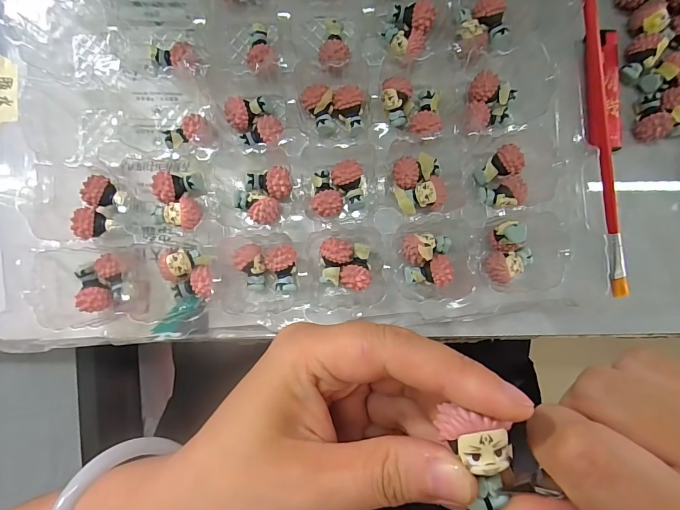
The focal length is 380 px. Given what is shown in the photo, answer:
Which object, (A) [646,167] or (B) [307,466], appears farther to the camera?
(A) [646,167]

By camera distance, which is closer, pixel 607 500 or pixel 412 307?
pixel 607 500

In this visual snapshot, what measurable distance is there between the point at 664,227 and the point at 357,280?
0.220 meters

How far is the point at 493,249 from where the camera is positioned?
241 mm

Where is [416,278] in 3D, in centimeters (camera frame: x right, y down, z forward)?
(4.8, 1.5, 23.5)

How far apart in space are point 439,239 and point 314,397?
5.87 inches

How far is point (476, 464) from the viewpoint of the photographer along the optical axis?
99mm

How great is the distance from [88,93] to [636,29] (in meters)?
0.366

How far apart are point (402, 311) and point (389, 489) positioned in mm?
151

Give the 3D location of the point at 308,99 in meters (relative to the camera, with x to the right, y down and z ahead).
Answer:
(-0.019, -0.097, 0.234)

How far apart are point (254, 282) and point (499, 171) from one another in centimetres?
17.0

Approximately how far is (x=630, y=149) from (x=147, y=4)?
0.341 metres

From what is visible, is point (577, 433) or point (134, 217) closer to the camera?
point (577, 433)

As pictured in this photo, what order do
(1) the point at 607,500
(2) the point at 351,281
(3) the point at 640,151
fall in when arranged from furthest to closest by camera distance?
(3) the point at 640,151, (2) the point at 351,281, (1) the point at 607,500

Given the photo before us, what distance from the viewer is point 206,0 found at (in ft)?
0.818

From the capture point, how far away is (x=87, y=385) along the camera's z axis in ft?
1.424

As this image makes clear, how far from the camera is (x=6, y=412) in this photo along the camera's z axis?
0.548 meters

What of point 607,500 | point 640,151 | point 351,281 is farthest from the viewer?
point 640,151

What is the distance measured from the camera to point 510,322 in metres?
0.253

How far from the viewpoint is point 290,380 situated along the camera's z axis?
0.118 m

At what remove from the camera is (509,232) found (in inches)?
8.70

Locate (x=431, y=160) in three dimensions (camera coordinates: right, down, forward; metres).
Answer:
(0.057, -0.059, 0.234)

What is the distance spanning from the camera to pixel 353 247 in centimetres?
23.8
